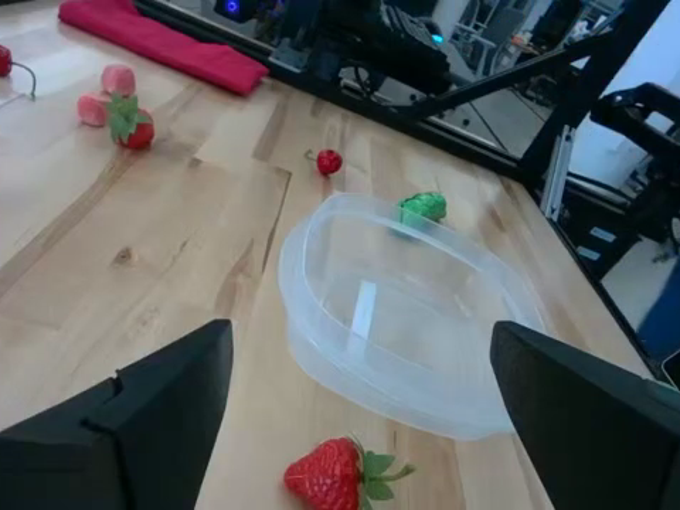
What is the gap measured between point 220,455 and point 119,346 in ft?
0.247

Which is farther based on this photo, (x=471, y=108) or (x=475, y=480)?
(x=471, y=108)

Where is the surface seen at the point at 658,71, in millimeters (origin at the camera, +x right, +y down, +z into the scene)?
(2283, -1319, 3370)

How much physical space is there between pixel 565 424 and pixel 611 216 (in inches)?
36.47

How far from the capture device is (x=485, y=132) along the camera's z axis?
34.60 inches

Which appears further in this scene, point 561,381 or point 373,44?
point 373,44

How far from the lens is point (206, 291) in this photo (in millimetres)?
280

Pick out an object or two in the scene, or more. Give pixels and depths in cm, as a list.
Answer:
- strawberry (333, 475): 20.9 cm

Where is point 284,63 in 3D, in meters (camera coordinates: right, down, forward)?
(-0.092, -0.310, 0.740)

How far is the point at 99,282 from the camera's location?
0.823 feet

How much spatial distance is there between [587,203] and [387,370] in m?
0.785

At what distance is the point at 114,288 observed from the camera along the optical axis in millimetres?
251

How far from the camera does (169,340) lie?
24.1 cm

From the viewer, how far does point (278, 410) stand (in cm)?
23.6

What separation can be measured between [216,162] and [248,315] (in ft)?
0.628

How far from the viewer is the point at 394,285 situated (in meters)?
0.372

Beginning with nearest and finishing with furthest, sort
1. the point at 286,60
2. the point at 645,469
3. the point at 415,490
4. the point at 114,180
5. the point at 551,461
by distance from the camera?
the point at 645,469 → the point at 551,461 → the point at 415,490 → the point at 114,180 → the point at 286,60

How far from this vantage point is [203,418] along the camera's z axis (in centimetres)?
8.5
